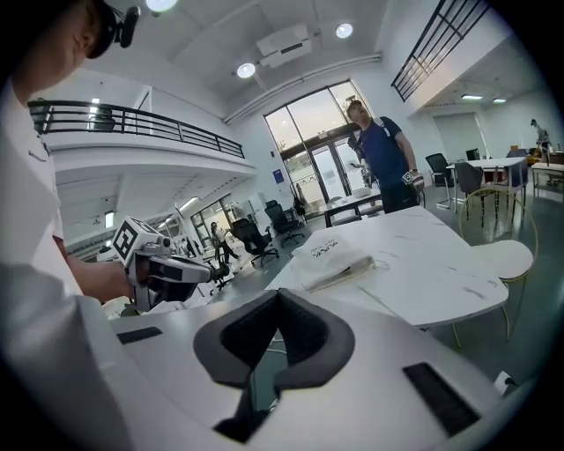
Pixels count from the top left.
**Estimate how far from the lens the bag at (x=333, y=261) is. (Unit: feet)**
1.4

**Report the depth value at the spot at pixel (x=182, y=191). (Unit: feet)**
11.9

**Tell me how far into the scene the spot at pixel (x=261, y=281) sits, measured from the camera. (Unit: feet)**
6.7

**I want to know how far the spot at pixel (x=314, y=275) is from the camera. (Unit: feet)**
1.4

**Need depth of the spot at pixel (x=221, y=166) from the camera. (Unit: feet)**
10.1

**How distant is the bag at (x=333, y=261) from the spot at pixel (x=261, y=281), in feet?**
6.2

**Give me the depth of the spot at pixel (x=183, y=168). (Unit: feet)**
7.1

